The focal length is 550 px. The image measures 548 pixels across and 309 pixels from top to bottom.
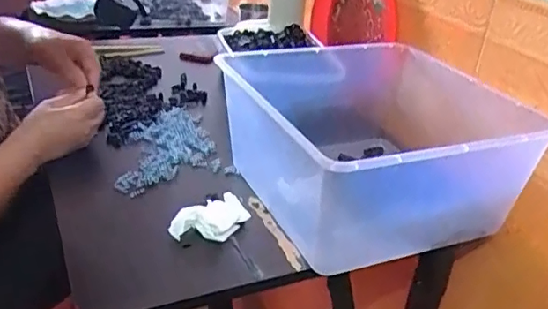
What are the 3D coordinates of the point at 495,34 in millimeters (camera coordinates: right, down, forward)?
(259, -139, 643)

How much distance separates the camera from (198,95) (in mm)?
905

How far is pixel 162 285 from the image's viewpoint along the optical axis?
601mm

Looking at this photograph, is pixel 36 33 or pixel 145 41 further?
pixel 145 41

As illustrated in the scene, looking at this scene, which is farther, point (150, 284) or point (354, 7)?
point (354, 7)

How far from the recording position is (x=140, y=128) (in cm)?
76.3

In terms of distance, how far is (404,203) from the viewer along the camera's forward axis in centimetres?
52.2

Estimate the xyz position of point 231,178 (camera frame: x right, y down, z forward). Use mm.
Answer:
(-55, 31, 701)

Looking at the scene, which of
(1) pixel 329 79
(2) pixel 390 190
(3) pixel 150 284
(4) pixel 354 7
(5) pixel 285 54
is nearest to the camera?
(2) pixel 390 190

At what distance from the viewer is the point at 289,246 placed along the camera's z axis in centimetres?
57.6

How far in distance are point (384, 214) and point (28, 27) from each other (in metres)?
0.547

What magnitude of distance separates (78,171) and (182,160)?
14.1cm

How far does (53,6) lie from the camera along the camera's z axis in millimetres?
1063

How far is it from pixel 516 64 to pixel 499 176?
0.155 m

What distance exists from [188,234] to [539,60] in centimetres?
42.6

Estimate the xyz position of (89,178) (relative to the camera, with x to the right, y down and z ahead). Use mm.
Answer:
(-245, 32, 730)

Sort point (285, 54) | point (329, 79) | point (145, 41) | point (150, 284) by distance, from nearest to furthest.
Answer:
point (150, 284), point (285, 54), point (329, 79), point (145, 41)

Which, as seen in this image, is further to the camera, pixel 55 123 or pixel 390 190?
pixel 55 123

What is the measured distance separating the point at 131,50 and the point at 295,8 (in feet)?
1.056

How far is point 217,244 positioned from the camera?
22.84 inches

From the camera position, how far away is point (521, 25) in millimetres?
611

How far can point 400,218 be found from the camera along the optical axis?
0.531 meters

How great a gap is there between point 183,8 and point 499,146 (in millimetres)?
893
